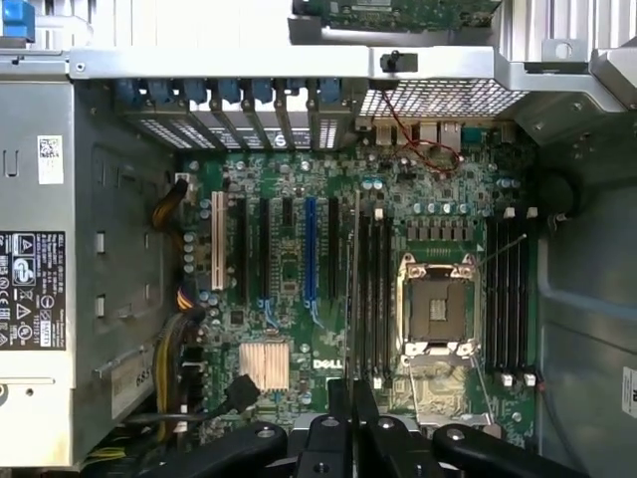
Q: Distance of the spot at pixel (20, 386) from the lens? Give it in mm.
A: 209 millimeters
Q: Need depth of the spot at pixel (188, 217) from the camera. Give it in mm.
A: 355 millimeters
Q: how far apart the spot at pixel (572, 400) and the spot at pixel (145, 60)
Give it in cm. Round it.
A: 38 centimeters
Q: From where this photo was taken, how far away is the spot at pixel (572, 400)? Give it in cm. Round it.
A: 31 centimeters
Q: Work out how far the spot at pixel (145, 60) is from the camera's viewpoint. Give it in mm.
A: 203 millimeters
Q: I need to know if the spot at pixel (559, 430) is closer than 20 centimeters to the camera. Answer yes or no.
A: no
